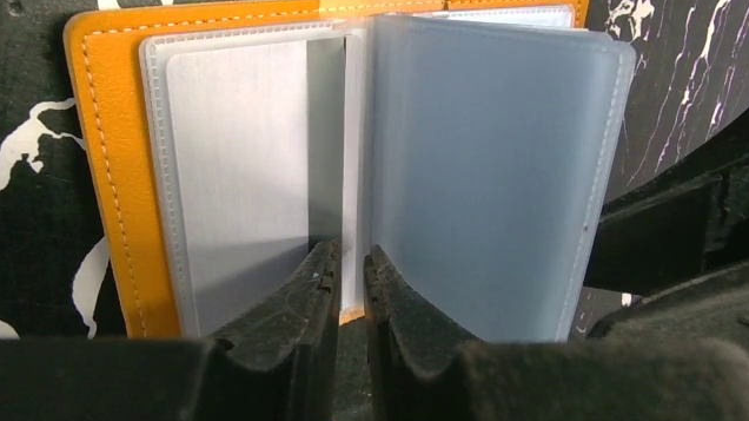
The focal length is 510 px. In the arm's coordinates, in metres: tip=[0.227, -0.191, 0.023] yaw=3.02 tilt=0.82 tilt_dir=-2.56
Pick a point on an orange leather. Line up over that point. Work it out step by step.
Orange leather: pixel (104, 33)
Where the gripper would land: (343, 248)
Error right in the picture ≈ -0.056 m
Error up in the picture ≈ 0.064 m
Picture right, in the arm's axes = (cos(yaw), sin(yaw)) = (cos(3.02), sin(3.02)) = (-0.993, 0.121)
Picture up, in the arm's axes = (-sin(yaw), cos(yaw)) = (-0.121, -0.993)
Move = error right × picture right + error up × picture up = -0.056 × (-0.993, 0.121) + 0.064 × (-0.121, -0.993) = (0.048, -0.070) m
New position = tip + move = (0.227, -0.191) + (0.048, -0.070) = (0.275, -0.261) m
Length of the move = √(0.048² + (-0.070)²) = 0.085 m
Lined up before moving (within 0.02 m)? 0.085 ≥ 0.02, so no
